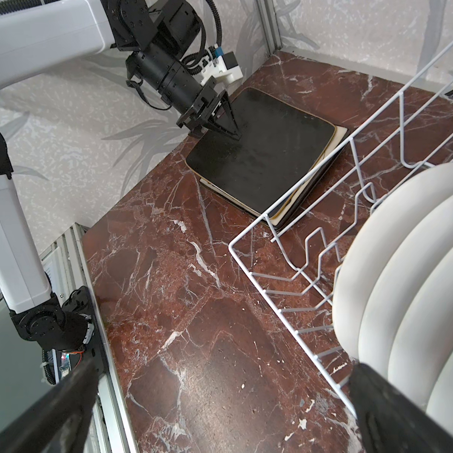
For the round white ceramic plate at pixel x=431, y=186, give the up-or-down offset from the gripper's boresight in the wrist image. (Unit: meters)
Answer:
0.028 metres up
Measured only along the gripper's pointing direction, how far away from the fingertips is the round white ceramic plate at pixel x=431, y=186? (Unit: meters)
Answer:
about 0.120 metres
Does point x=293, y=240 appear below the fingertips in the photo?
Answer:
no
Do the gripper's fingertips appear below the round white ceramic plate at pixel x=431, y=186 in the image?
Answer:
yes
